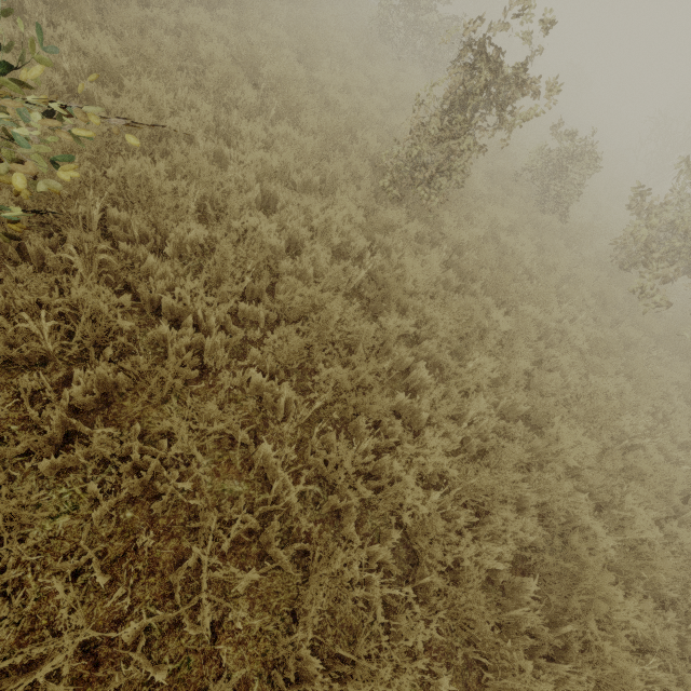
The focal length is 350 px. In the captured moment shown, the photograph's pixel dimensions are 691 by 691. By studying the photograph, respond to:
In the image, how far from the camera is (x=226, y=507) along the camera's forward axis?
2830 mm

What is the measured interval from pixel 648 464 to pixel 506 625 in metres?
3.16

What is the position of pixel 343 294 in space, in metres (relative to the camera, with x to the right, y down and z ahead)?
(-0.02, -0.74, 5.01)

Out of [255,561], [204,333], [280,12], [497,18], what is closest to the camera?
[255,561]

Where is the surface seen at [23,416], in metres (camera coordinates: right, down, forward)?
(-2.49, 0.55, 2.67)

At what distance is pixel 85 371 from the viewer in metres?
2.73

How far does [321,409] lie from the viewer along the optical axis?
143 inches

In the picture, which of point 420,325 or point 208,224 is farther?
point 420,325

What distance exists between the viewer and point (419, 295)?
507 centimetres

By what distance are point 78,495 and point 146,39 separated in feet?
23.6

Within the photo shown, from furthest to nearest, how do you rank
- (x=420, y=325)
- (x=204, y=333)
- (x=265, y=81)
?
(x=265, y=81), (x=420, y=325), (x=204, y=333)

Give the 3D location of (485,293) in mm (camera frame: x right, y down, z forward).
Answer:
(2611, -978, 6453)

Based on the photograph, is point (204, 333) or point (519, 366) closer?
point (204, 333)

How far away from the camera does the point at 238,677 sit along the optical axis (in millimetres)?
2180

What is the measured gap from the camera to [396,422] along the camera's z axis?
12.7 ft

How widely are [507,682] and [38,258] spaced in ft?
18.3

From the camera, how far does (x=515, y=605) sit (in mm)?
3289

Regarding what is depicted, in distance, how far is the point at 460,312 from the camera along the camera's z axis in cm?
530

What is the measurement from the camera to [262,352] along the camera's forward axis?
3.89m

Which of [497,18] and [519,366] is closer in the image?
[519,366]

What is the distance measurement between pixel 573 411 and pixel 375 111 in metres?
7.71

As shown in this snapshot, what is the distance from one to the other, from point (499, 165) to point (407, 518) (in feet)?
36.3

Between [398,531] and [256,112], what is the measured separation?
7633mm
